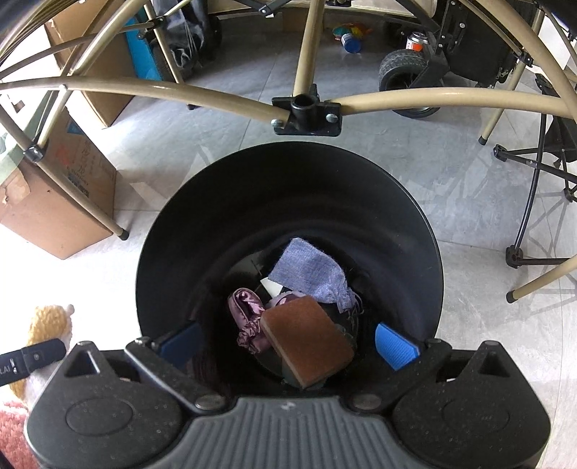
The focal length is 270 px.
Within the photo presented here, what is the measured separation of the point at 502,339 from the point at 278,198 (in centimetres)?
48.7

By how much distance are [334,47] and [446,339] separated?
0.994 m

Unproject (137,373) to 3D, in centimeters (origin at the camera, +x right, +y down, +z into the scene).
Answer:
(-5.1, 3.8, 7.3)

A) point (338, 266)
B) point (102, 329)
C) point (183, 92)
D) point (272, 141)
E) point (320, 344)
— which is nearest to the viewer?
point (183, 92)

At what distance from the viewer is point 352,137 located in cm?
56.7

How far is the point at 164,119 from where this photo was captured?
0.664 metres

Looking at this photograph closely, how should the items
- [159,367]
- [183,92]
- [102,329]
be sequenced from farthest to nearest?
[102,329] > [183,92] > [159,367]

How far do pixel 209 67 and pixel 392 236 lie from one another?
0.947 meters

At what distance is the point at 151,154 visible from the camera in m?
0.612

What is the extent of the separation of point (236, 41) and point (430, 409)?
49.76 inches

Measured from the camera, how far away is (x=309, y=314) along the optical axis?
32.0cm

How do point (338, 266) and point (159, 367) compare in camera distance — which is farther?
point (338, 266)

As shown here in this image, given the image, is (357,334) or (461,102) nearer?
(461,102)

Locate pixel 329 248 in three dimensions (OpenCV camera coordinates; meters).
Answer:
(0.052, -0.015, 0.360)

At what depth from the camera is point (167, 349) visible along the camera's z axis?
0.093 metres

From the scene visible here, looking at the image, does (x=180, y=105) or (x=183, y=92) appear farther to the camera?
(x=180, y=105)

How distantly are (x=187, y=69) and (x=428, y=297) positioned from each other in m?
0.771

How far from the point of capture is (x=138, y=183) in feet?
1.895

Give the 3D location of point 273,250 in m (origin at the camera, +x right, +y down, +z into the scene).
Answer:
(-0.024, -0.014, 0.381)

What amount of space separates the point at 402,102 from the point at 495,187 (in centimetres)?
55.5

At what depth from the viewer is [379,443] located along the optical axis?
4.2 cm

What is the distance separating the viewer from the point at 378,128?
57.4 cm

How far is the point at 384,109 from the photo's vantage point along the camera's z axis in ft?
0.511
